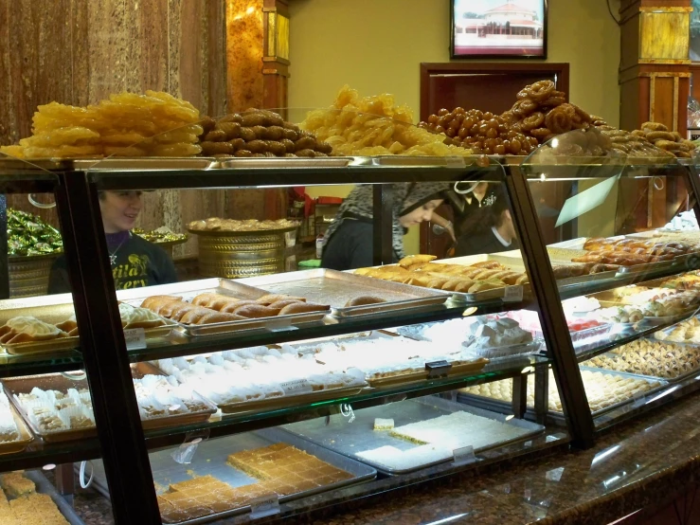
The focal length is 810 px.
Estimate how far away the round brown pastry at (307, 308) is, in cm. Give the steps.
Opposite edges: (280, 311), (329, 306)
True size ≈ 12.8 cm
Size in pixels = √((329 - 280)² + (311 - 306)²) = 49 px
Distance = focal length × true size / size in pixels = 810 × 12.8 / 49 = 211.6 cm
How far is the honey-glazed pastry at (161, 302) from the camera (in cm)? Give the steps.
Opposite edges: (143, 300), (182, 300)
True size ≈ 10.0 cm
Size in pixels = 182 - 143 = 39 px
Distance = focal length × true size / size in pixels = 810 × 10.0 / 39 = 207.7 cm
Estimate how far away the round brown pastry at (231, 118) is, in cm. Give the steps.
Opposite edges: (219, 118), (242, 119)
True size ≈ 6.7 cm
Size in pixels = √((242 - 219)² + (119 - 118)²) = 23 px
Distance = focal length × true size / size in pixels = 810 × 6.7 / 23 = 236.0 cm
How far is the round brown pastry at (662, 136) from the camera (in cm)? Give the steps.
Opposite edges: (645, 135), (676, 136)
True size ≈ 15.0 cm
Size in pixels = √((676 - 645)² + (136 - 135)²) = 31 px
Distance = focal length × true size / size in pixels = 810 × 15.0 / 31 = 391.9 cm
